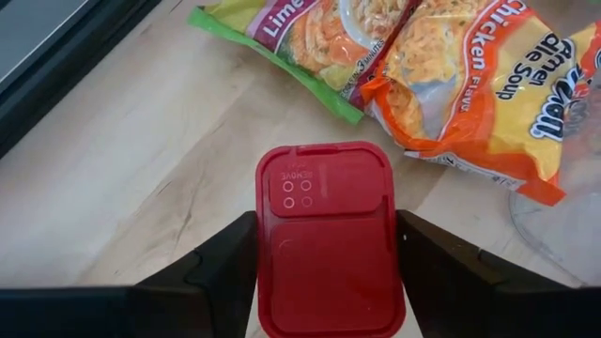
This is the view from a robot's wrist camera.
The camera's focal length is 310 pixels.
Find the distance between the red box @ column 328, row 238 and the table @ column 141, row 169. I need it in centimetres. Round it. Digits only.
15
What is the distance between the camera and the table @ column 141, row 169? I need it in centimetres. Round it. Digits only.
19
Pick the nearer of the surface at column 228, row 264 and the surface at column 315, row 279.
surface at column 228, row 264
